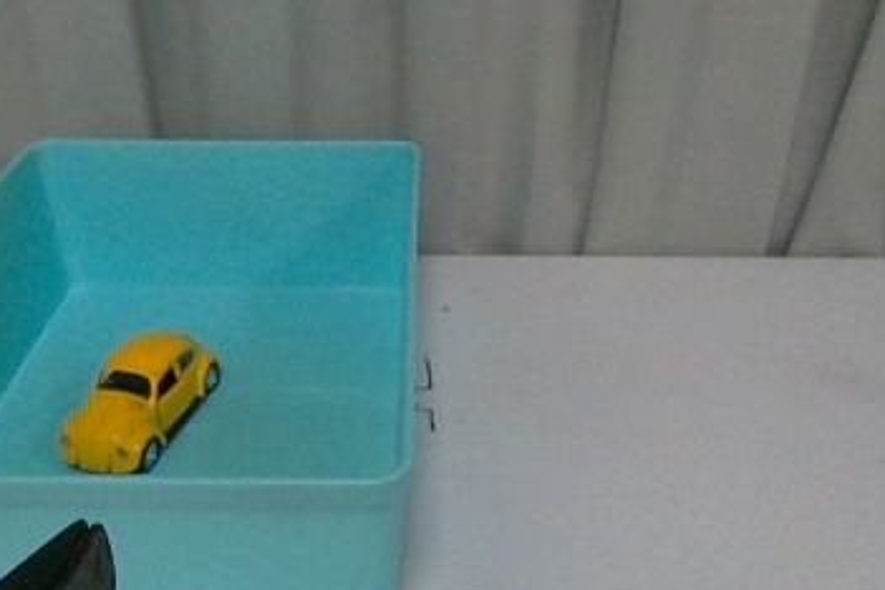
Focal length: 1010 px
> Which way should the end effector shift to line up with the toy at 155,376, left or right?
Left
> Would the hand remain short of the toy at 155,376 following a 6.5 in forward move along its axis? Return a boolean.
True
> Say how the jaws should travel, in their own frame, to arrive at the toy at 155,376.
5.2 in left, 7.9 in down, 13.0 in forward
